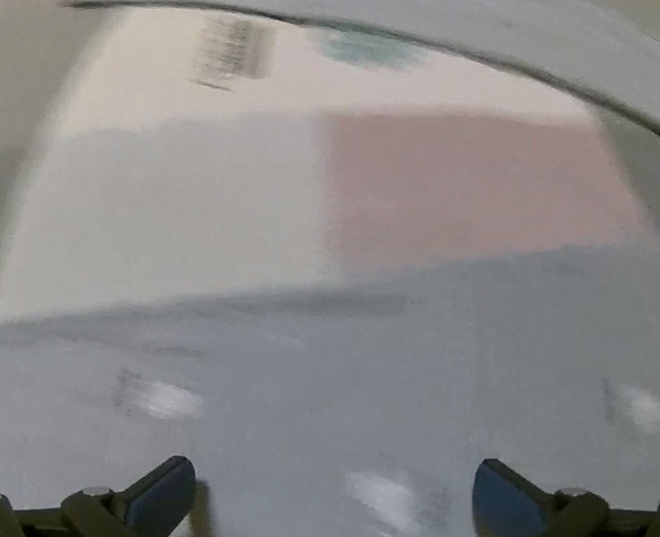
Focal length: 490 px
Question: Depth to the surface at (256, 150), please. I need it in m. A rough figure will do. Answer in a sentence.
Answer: The surface at (256, 150) has a depth from the camera of 0.28 metres.

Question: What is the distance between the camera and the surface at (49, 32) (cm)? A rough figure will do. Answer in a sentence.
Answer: The distance between the lens and the surface at (49, 32) is 42 centimetres.

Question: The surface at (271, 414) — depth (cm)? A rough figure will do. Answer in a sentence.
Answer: The depth of the surface at (271, 414) is 19 centimetres.

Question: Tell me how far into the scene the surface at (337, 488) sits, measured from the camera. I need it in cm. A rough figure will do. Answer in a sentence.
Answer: The camera is separated from the surface at (337, 488) by 17 centimetres.

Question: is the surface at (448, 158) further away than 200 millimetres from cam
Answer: yes

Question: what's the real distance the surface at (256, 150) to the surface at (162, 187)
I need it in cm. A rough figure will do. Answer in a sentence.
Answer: The distance from the surface at (256, 150) to the surface at (162, 187) is 6 centimetres.

